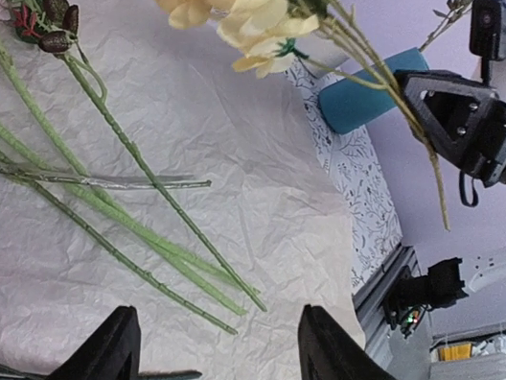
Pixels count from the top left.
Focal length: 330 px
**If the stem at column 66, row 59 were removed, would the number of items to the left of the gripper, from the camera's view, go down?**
yes

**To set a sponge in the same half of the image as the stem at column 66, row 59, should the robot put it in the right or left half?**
left

